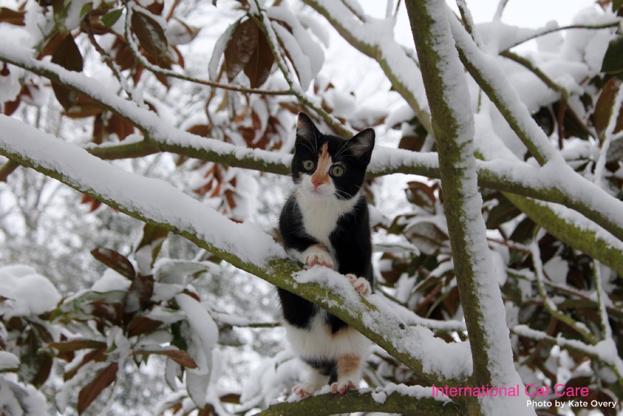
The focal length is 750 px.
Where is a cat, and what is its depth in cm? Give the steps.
Location: (327, 245)
Opposite edges: (329, 135), (332, 390)
Apparent size = sqrt((332 - 329)^2 + (390 - 135)^2) = 255 px
True size ≈ 35.0 cm
Depth = focal length * true size / apparent size = 750 * 35.0 / 255 = 102.9 cm
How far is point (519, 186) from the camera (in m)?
0.91
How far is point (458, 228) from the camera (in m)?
0.71
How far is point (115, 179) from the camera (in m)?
0.74
